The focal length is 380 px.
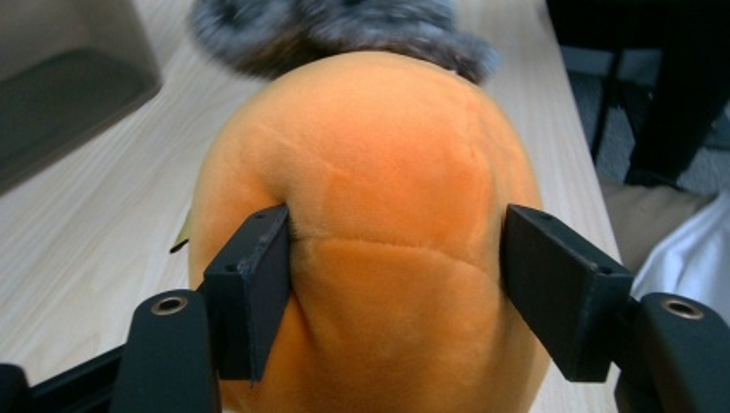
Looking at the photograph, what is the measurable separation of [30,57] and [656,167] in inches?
24.86

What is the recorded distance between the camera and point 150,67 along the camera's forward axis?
26.6 cm

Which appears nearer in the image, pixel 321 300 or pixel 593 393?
pixel 321 300

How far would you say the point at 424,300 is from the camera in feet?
0.282

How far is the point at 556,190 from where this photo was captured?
0.210 metres

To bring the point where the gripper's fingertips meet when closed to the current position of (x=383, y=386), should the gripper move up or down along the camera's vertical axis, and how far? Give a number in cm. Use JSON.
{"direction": "down", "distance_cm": 3.5}

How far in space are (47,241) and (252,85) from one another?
16.2 centimetres

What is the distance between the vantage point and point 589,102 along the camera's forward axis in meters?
1.311

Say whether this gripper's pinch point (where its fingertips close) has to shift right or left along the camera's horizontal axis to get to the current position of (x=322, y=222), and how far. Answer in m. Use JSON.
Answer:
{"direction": "left", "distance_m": 0.020}

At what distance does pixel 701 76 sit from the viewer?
360 mm

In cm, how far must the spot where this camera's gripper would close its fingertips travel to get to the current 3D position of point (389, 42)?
6.8

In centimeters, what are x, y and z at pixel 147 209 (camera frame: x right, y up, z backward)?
(-12.3, -0.1, -21.0)

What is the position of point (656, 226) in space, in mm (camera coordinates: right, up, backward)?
(233, -16, -296)

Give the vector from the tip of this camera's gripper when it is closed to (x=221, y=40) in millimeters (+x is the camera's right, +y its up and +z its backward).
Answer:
(-59, 65, -14)

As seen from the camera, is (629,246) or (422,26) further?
(629,246)

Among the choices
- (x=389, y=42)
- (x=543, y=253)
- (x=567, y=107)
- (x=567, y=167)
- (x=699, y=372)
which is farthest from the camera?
(x=567, y=107)

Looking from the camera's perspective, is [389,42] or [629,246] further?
[629,246]

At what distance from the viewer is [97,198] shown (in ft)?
0.708

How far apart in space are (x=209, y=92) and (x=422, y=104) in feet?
0.767

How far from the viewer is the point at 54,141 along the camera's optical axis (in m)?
0.236

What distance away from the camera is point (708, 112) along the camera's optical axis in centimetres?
38.7

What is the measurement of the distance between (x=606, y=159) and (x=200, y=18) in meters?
1.293

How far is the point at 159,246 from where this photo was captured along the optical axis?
19.4 centimetres

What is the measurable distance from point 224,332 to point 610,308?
2.74 inches

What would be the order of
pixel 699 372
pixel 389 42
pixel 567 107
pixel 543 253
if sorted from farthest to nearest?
pixel 567 107
pixel 389 42
pixel 543 253
pixel 699 372

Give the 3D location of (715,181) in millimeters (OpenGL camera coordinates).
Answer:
(1001, 72, -1060)

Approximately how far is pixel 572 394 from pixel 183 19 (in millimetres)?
409
